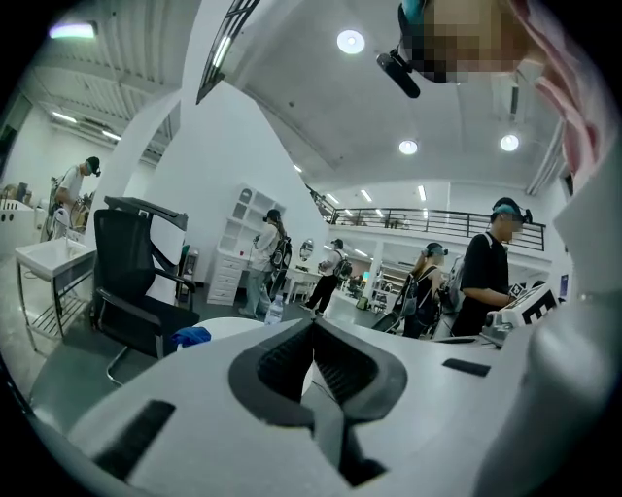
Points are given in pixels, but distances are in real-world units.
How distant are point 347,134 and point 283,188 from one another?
13.399ft

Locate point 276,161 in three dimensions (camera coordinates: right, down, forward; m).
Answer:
(-0.680, -1.713, 2.632)

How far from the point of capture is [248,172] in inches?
90.63

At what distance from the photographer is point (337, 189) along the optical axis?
662.7 centimetres

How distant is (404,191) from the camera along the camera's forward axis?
568.0cm

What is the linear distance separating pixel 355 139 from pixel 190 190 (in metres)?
5.648

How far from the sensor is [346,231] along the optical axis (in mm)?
5332

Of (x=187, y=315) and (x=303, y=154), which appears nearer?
(x=187, y=315)

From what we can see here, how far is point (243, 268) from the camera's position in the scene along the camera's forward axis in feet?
6.644

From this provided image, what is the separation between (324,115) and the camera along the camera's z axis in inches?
165.63

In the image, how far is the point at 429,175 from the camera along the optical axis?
163.17 inches

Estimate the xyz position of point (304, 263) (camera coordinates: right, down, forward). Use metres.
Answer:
(-0.151, 0.392, 3.589)

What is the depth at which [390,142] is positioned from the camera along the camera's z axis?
13.696 ft

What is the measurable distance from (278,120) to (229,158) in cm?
442.0

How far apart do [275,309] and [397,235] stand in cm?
452.6

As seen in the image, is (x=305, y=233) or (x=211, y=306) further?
(x=305, y=233)

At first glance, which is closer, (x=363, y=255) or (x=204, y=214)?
(x=204, y=214)

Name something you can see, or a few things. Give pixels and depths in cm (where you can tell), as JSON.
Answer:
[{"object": "blue cup", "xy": [191, 337], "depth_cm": 34.7}, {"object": "black office chair", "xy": [137, 282]}]
